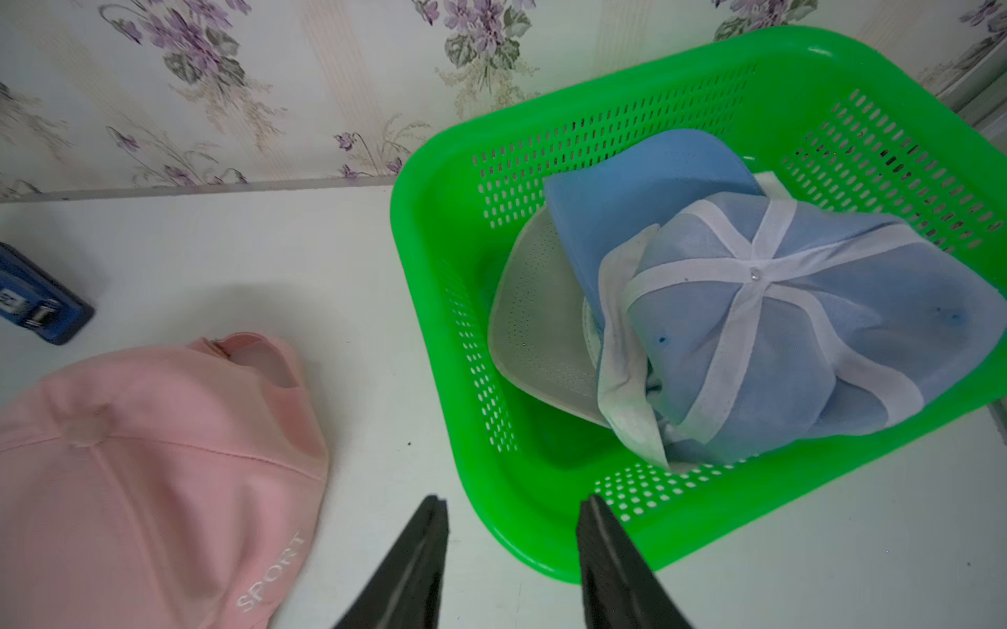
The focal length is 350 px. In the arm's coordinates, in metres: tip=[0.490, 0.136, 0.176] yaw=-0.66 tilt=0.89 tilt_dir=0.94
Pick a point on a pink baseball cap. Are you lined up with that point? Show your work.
Pink baseball cap: at (165, 455)
Spot straight below the gripper: (515, 501)
Error right in the picture: about -0.178 m
Error up in the picture: about 0.017 m
Picture right, in the arm's axes = (cos(yaw), sin(yaw)) = (cos(-0.66), sin(-0.66)) = (0.790, -0.613)
Picture up, in the arm's axes = (-sin(yaw), cos(yaw)) = (0.613, 0.790)
Move = error right * picture right + error up * picture up = -0.178 * (0.790, -0.613) + 0.017 * (0.613, 0.790) = (-0.130, 0.123) m
Target = tip + move = (0.490, 0.136) + (-0.130, 0.123) = (0.360, 0.259) m
Length of the move = sqrt((-0.130)^2 + 0.123^2) = 0.179 m
Lined up (within 0.02 m)? 0.179 >= 0.02, so no
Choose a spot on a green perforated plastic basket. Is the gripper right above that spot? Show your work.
Green perforated plastic basket: at (805, 101)
Spot straight below the gripper: (515, 501)
Error right in the picture: about 0.235 m
Error up in the picture: about 0.272 m
Picture right, in the arm's axes = (cos(yaw), sin(yaw)) = (cos(-0.66), sin(-0.66)) = (0.790, -0.613)
Picture up, in the arm's axes = (-sin(yaw), cos(yaw)) = (0.613, 0.790)
Move = error right * picture right + error up * picture up = 0.235 * (0.790, -0.613) + 0.272 * (0.613, 0.790) = (0.352, 0.071) m
Target = tip + move = (0.490, 0.136) + (0.352, 0.071) = (0.842, 0.207) m
Length of the move = sqrt(0.352^2 + 0.071^2) = 0.359 m
Lined up (within 0.02 m)? 0.359 >= 0.02, so no
